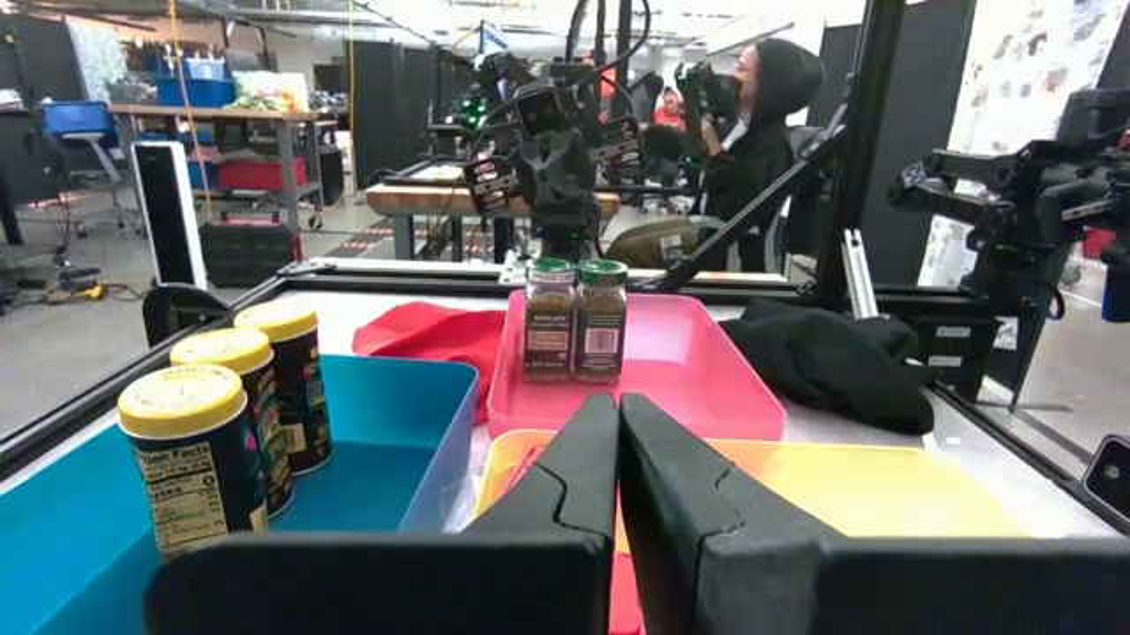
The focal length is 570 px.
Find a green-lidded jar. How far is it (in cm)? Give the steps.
Position in the image: (602, 290)
Endpoints: (598, 382), (603, 260)
Apparent size = sqrt((603 - 598)^2 + (382 - 260)^2) = 122 px
Actual size ≈ 11.2 cm
Distance = focal length * actual size / apparent size = 570 * 11.2 / 122 = 52.3 cm
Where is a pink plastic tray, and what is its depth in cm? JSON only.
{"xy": [689, 369], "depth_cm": 55.8}
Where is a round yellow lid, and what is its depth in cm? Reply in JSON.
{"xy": [182, 399], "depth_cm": 25.6}
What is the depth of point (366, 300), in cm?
72.8
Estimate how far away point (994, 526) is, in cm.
27.6
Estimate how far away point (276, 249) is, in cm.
350.8
